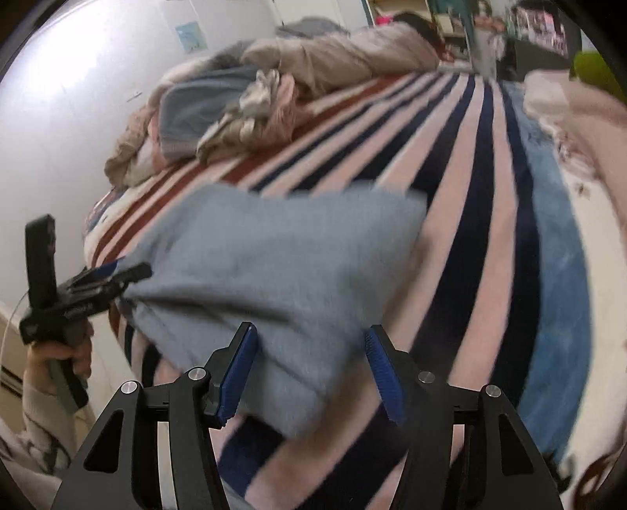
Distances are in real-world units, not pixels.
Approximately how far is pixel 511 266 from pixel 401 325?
0.114 m

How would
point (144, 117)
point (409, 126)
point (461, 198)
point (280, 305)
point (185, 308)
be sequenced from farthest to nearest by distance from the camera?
point (144, 117) > point (409, 126) > point (461, 198) > point (185, 308) > point (280, 305)

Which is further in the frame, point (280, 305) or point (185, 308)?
point (185, 308)

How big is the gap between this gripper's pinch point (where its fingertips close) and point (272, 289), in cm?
3.3

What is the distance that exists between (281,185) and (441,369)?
0.283 m

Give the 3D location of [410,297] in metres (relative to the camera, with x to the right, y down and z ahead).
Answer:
(0.075, 0.021, 0.164)

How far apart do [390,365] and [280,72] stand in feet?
2.628

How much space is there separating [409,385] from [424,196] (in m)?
0.213

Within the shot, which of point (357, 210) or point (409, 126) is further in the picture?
point (409, 126)

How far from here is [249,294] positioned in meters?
0.137

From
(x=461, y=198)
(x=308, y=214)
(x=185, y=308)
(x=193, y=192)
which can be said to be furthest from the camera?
(x=193, y=192)

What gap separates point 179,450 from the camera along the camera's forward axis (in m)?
0.040

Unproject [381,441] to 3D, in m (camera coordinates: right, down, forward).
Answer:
(0.042, 0.099, 0.107)

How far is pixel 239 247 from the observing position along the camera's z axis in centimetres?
17.5

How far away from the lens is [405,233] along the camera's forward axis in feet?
0.517

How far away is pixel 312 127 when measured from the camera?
0.448 metres

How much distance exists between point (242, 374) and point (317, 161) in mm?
320

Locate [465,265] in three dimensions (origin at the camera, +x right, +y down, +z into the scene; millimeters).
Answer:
(127, -2, 165)

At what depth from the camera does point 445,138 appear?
30.1 cm

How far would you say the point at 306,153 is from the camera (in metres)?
0.365

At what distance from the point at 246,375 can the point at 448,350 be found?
12.3 cm

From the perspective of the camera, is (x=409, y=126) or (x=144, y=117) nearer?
(x=409, y=126)

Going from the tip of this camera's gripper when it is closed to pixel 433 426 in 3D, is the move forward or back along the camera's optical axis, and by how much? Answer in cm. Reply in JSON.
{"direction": "back", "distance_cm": 8.0}

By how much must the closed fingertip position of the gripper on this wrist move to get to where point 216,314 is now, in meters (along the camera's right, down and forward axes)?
(-0.060, -0.007, 0.017)

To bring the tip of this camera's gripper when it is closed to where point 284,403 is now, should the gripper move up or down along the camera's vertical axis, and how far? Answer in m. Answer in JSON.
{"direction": "down", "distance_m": 0.030}

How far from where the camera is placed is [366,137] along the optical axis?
1.169 feet

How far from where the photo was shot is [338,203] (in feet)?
0.605
